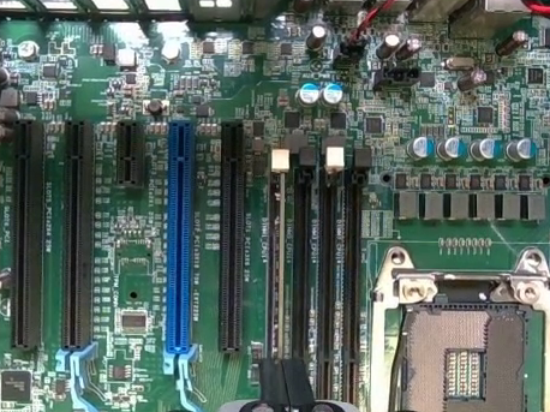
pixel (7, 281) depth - 179mm
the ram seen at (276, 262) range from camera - 190mm
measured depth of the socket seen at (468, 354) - 199mm
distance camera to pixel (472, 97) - 199mm
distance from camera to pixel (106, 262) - 189mm
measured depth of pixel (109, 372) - 190mm
